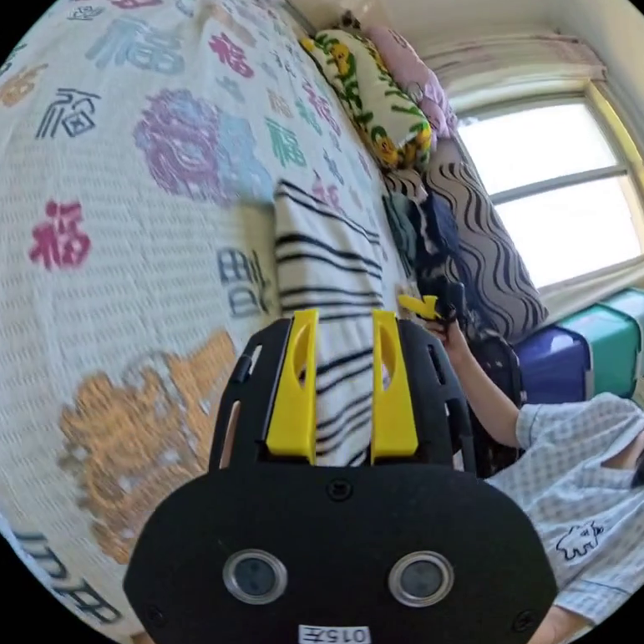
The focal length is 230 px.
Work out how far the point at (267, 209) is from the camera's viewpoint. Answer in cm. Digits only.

25.5

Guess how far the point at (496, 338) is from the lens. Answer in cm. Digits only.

88.4

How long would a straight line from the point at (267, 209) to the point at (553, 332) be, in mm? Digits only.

1257

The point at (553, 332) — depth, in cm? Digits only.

75.3

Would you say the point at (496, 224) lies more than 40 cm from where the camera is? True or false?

true

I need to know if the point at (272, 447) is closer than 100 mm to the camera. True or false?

true

